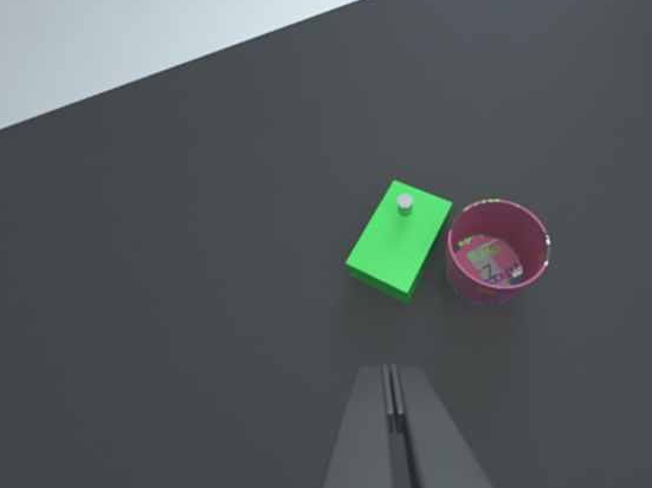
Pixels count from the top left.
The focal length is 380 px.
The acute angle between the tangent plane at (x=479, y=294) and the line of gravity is 3°.
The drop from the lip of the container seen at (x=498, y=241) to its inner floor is 0.06m.
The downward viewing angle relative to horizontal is 64°.
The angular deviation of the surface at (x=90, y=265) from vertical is 90°.
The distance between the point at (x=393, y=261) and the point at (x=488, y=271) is 0.09m.
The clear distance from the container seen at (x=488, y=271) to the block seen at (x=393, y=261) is 0.01m.
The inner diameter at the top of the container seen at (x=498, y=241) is 0.07m.
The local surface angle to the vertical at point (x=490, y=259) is 90°.
